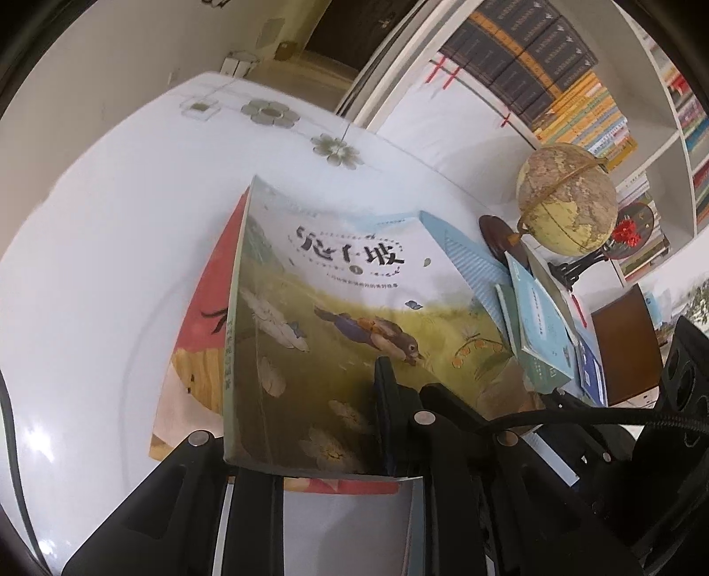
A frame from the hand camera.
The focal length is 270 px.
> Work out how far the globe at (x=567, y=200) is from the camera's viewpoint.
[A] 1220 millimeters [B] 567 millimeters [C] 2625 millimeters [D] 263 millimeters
[D]
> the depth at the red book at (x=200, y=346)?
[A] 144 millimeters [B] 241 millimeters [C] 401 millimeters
[A]
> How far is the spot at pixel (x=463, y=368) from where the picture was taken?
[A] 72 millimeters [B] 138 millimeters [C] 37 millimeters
[B]
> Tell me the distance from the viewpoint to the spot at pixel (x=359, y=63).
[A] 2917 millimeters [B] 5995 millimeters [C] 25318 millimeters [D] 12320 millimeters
[A]
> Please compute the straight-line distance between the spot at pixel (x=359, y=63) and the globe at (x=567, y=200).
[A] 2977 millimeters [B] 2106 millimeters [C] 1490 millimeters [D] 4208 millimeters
[D]
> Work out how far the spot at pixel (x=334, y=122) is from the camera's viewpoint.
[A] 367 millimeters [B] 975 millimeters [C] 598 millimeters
[A]
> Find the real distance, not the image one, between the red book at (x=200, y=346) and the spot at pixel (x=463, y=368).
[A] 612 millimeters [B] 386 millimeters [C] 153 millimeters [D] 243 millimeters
[C]
